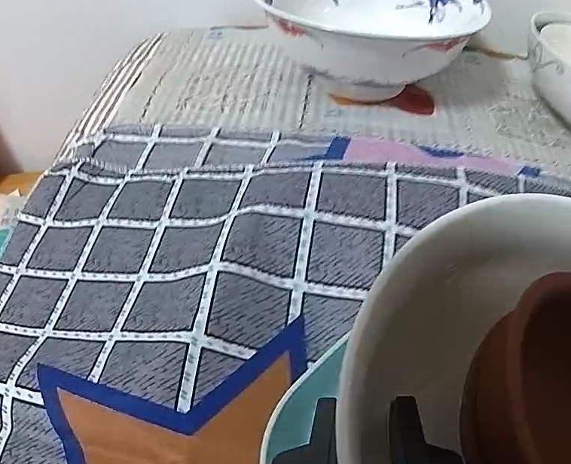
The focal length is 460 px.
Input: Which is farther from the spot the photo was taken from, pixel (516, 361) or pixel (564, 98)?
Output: Pixel (564, 98).
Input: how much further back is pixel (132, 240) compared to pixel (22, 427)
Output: 8.3 centimeters.
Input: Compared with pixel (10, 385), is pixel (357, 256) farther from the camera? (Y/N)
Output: Y.
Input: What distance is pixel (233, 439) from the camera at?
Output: 17.3 centimeters.
